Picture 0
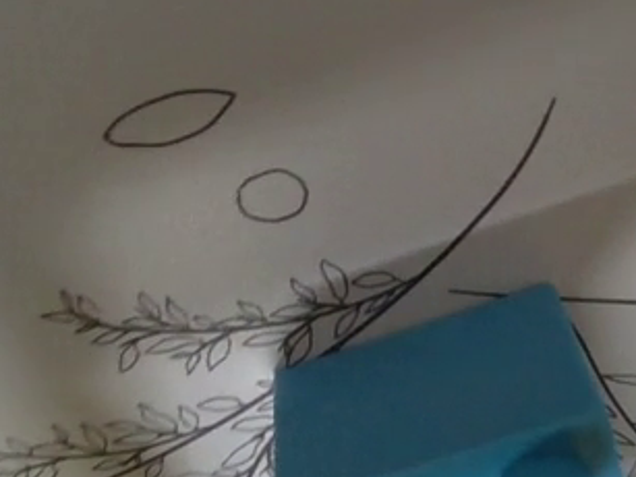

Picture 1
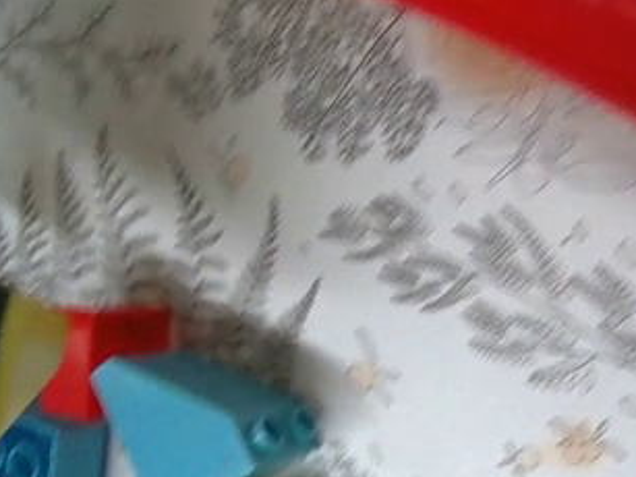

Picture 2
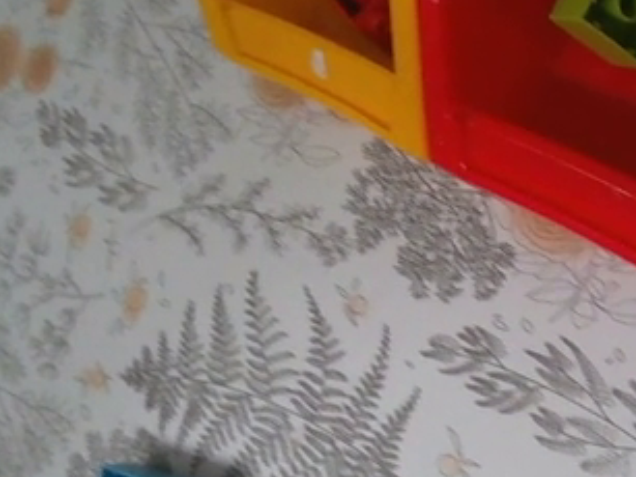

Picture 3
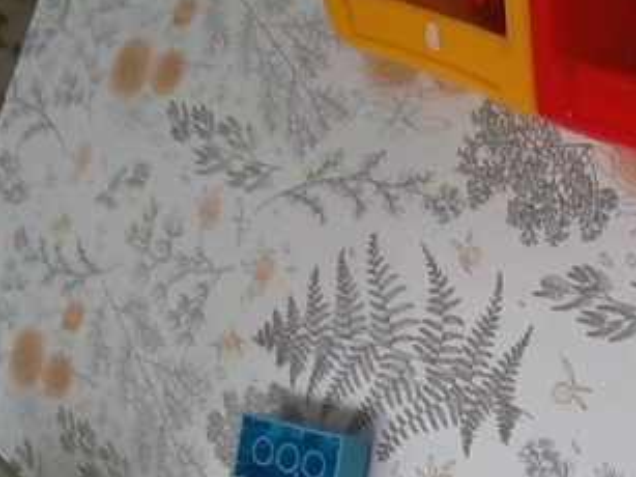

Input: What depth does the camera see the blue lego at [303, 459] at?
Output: Approximately 0.358 metres.
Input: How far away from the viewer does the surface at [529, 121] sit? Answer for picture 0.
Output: The camera is 0.072 metres from the surface at [529, 121].
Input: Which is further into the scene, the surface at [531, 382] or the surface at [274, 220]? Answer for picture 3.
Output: The surface at [274, 220].
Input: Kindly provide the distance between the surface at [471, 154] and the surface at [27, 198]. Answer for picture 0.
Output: I get 0.039 metres.
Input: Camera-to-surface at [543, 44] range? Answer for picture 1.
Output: Roughly 0.167 metres from the viewpoint.
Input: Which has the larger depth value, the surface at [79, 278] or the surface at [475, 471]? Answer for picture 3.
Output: My answer is the surface at [79, 278].
